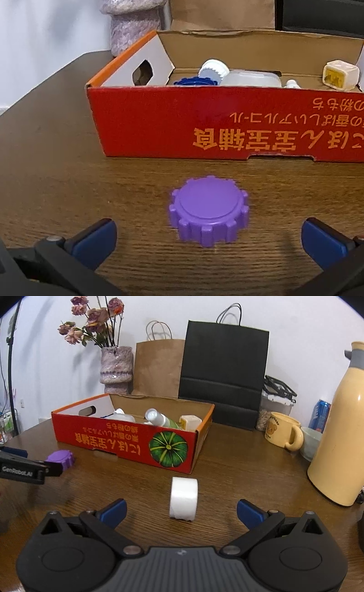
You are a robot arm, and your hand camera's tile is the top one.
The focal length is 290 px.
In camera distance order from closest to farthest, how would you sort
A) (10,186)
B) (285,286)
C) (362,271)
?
(362,271) → (285,286) → (10,186)

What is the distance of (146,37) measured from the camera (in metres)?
0.375

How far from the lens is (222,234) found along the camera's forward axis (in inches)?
6.92

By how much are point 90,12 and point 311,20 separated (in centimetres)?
49.3

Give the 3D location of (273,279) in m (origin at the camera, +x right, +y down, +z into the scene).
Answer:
(0.053, 0.078, 0.153)

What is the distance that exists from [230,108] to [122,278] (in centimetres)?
14.3

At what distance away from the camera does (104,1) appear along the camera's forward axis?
486mm

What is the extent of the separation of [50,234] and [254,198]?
156mm

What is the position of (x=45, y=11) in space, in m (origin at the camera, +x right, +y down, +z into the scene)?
(-0.359, -0.349, 0.632)

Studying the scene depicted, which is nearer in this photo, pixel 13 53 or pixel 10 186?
pixel 10 186

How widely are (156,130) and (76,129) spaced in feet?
0.436

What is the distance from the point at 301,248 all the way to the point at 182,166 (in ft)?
0.401

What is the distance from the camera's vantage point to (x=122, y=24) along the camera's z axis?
515 millimetres

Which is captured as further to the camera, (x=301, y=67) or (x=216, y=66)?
(x=301, y=67)

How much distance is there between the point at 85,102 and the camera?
15.34 inches

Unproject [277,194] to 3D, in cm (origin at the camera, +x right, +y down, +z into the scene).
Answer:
(7.3, 3.6, 21.1)

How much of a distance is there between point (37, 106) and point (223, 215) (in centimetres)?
34.8

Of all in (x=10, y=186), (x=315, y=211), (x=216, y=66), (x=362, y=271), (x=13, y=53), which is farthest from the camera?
(x=13, y=53)

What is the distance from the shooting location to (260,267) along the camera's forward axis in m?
0.161

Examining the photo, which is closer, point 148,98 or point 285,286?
point 285,286

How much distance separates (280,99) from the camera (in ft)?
0.676

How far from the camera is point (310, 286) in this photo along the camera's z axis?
0.064 metres

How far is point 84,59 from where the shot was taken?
1.944 feet
